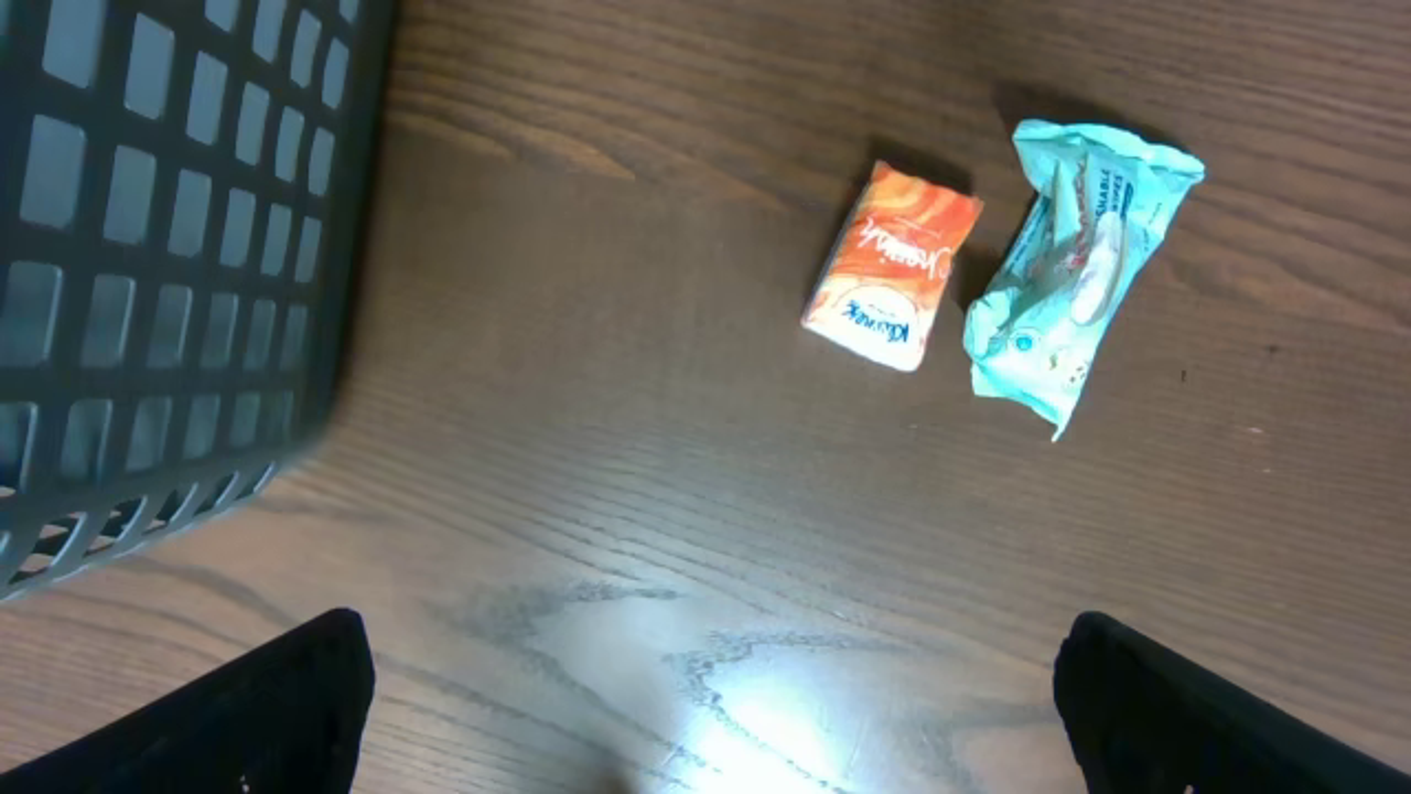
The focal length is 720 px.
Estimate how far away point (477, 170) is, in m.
0.34
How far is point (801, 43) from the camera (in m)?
0.32
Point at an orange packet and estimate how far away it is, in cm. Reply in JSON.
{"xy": [874, 305], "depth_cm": 28.8}
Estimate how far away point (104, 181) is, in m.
0.19
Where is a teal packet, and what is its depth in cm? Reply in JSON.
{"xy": [1110, 179], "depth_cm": 26.9}
